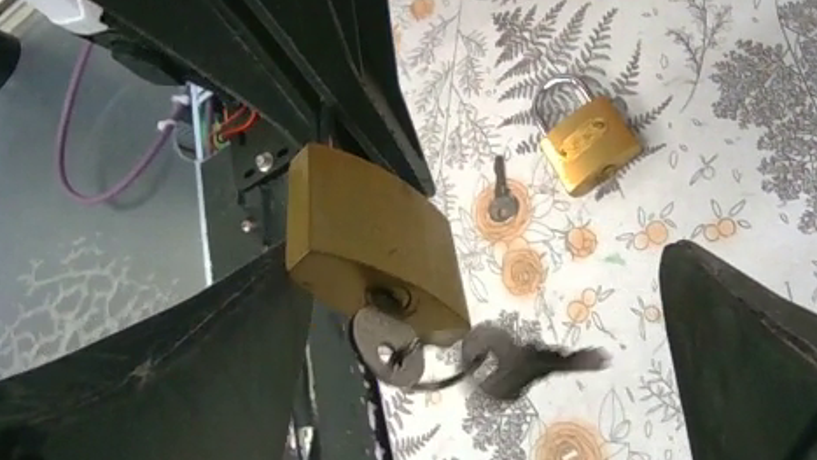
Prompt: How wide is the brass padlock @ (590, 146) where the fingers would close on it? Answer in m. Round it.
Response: 0.05 metres

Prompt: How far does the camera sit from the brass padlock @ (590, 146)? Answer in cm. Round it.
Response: 42 centimetres

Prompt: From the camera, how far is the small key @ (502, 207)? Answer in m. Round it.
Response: 0.46 metres

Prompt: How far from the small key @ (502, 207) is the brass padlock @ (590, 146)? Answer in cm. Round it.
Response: 7 centimetres

